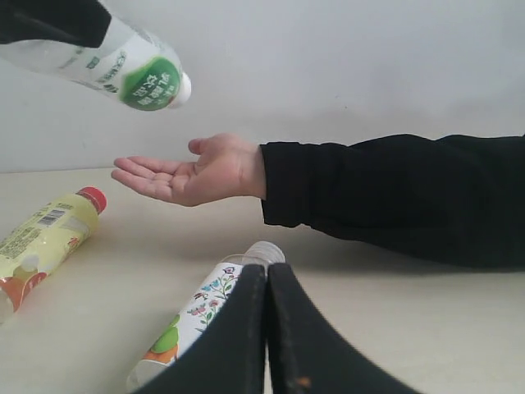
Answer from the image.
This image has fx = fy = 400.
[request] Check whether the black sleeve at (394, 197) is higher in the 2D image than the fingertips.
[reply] yes
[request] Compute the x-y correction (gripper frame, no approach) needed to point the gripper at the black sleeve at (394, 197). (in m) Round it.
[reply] right: 0.13; down: 0.07
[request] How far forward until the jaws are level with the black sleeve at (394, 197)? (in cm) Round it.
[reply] 25
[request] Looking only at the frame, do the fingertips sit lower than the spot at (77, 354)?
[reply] no
